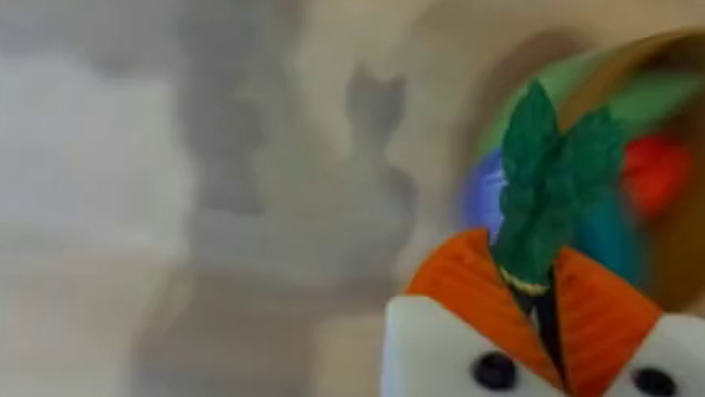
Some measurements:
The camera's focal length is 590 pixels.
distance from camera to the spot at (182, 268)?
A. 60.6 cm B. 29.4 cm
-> B
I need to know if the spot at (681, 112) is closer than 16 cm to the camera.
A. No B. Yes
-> A
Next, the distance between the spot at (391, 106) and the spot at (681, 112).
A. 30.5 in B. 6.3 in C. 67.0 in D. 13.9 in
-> B
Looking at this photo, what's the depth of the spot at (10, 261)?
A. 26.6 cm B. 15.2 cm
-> A
